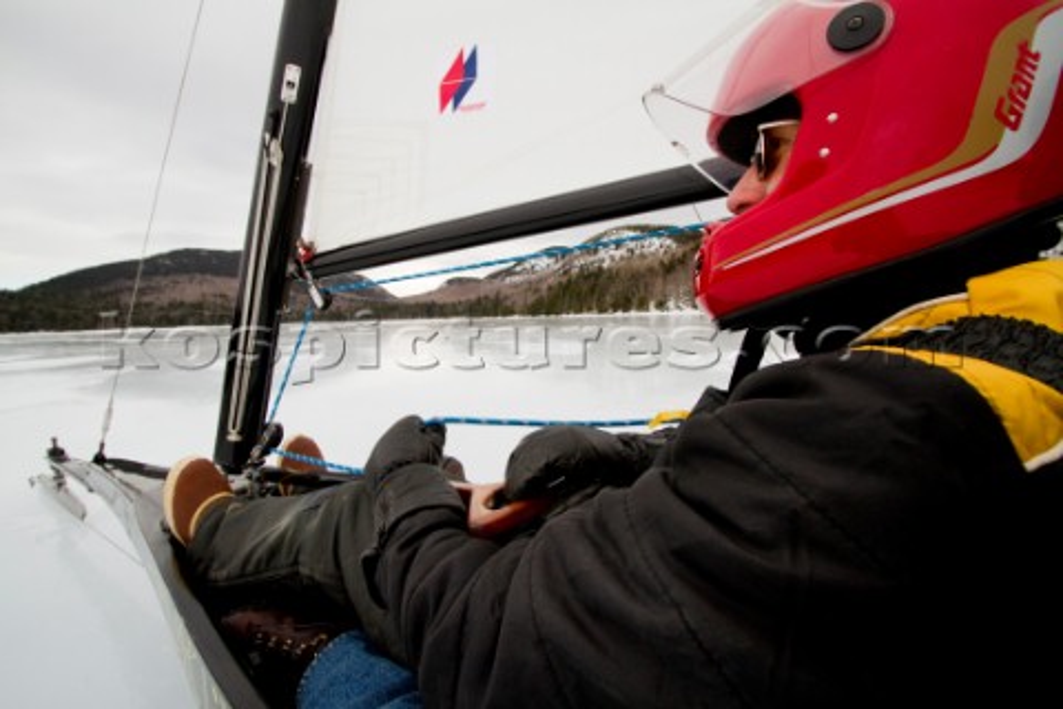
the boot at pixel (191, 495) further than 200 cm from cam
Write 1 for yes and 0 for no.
0
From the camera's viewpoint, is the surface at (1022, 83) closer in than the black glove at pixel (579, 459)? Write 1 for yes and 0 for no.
1
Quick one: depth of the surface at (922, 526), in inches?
Looks like 18.2 in.
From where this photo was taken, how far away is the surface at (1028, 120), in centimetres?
It's roughly 60.7 cm from the lens.
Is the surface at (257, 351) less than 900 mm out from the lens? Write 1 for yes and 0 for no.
0
